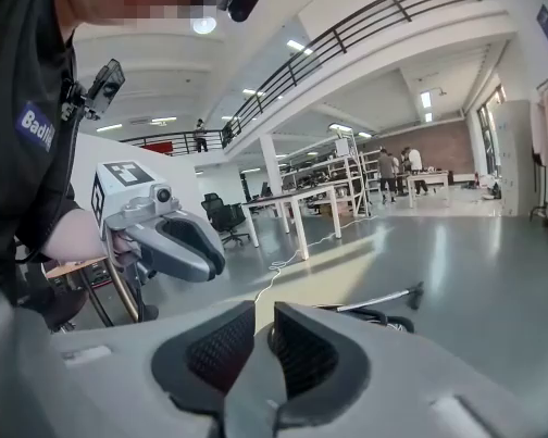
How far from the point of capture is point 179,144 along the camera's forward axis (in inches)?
196.04

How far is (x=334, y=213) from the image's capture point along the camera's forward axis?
2045mm

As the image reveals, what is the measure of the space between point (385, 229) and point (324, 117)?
11.910 ft

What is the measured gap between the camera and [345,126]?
433.8cm

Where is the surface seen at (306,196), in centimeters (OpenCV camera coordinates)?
(33.0, -23.4, 167.1)

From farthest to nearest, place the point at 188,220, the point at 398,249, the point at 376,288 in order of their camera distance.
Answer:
the point at 398,249 → the point at 376,288 → the point at 188,220

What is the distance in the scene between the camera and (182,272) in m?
0.137

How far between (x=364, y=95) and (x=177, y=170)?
4813 millimetres

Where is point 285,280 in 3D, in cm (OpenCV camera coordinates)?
(10.5, 55.2, 141.9)

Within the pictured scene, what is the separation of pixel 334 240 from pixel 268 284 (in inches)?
42.87

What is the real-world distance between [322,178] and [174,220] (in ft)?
11.438

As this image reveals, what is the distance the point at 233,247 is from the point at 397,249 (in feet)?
7.947

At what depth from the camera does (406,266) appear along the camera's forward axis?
110.9cm

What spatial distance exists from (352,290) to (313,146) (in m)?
2.756

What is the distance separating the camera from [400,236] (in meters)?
1.639

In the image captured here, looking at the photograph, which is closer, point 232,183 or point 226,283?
point 226,283

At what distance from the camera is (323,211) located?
12.164ft

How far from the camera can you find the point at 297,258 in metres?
1.828

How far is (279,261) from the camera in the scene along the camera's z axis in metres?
1.852

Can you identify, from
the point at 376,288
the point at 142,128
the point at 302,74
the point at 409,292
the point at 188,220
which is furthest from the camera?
the point at 142,128

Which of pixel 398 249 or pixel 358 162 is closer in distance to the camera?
pixel 398 249

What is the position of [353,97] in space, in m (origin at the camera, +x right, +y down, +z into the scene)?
(1.904, -2.838, 3.153)

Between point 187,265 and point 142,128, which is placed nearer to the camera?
point 187,265
